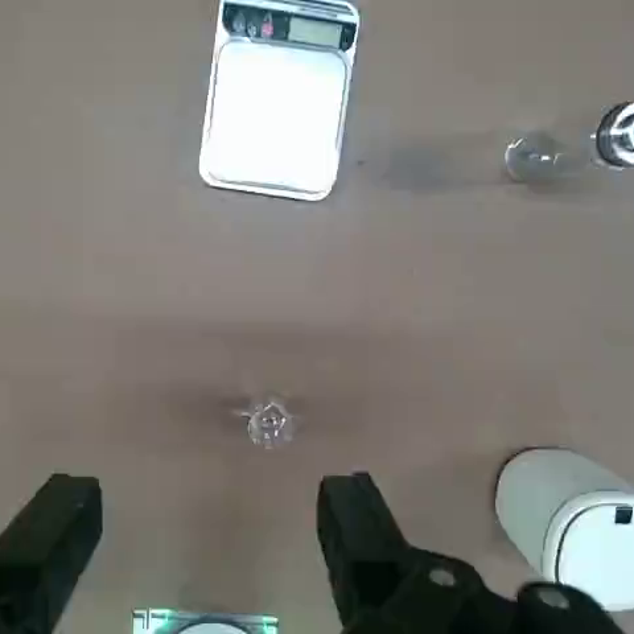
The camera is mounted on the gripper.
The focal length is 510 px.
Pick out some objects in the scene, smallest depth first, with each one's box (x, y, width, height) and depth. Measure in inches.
white digital scale: [199, 0, 160, 201], 21.0 in
clear glass bottle: [236, 396, 60, 53], 25.3 in

